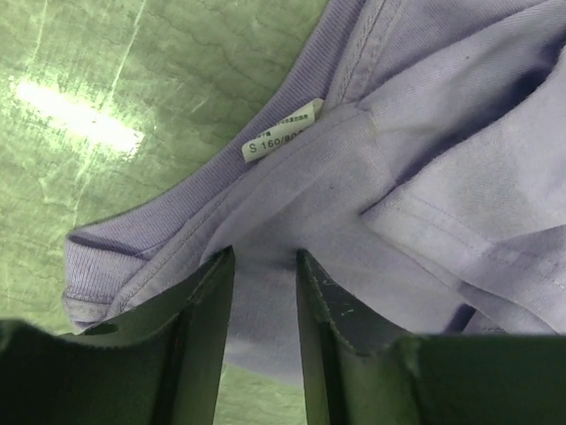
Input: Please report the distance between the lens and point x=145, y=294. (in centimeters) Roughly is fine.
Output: 15 centimeters.
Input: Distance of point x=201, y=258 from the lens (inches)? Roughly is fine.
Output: 6 inches.
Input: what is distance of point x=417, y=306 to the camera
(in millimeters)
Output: 178 millimeters.
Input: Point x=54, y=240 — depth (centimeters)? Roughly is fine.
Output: 14 centimeters.
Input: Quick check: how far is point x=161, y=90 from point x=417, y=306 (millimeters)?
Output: 139 millimeters.
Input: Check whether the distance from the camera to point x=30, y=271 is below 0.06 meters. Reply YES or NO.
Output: NO.
